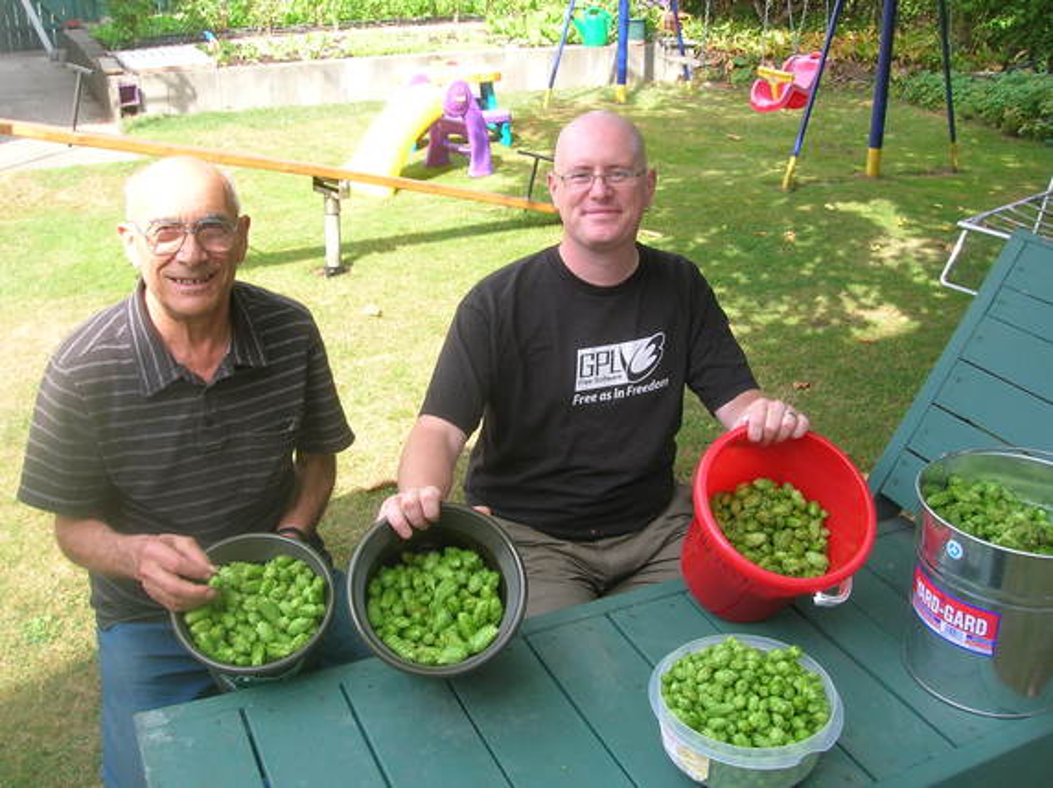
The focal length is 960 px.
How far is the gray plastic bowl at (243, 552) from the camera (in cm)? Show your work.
Endpoints: (170, 614), (332, 614)
True span: about 32.2 cm
Apparent span = 332 - 170 = 162 px
Distance = focal length * true span / apparent span = 960 * 32.2 / 162 = 190.8 cm
